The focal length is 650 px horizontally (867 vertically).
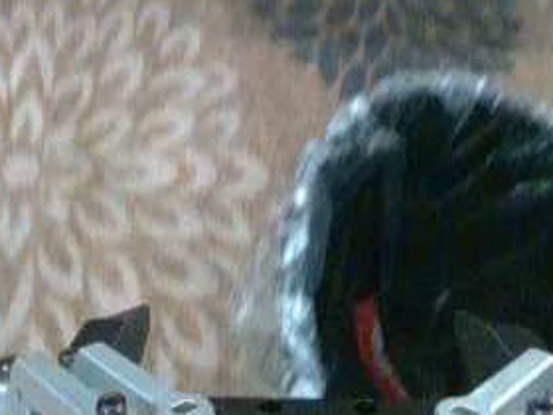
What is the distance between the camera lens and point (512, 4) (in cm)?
80.6

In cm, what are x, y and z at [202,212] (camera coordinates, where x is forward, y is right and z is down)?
(59.1, -6.9, 0.2)

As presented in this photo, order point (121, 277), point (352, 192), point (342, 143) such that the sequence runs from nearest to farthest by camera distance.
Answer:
point (342, 143) → point (352, 192) → point (121, 277)

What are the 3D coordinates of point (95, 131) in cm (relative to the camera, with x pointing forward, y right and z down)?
(60.5, -17.4, -5.6)

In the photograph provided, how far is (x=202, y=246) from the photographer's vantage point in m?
0.58

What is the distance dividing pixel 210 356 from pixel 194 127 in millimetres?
180

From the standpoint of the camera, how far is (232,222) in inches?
23.34

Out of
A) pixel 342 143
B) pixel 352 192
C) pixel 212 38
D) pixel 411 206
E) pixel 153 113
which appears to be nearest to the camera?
pixel 342 143

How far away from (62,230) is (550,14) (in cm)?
63.4

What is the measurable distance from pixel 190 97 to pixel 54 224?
167 millimetres

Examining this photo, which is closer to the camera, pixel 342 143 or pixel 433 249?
pixel 342 143

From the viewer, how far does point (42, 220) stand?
0.56 metres

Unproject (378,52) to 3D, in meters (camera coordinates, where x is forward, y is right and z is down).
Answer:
(0.723, 0.116, -0.135)

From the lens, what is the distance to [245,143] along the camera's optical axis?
633 millimetres

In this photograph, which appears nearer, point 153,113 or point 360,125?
point 360,125

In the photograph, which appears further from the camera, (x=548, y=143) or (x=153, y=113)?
(x=153, y=113)

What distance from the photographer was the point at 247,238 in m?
0.59

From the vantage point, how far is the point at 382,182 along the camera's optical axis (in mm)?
372

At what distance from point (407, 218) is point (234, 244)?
219mm

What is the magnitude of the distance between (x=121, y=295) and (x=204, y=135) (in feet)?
0.49

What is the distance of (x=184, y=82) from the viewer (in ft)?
2.14

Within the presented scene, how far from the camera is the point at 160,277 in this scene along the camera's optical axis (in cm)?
55.6

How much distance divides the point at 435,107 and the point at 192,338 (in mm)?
273
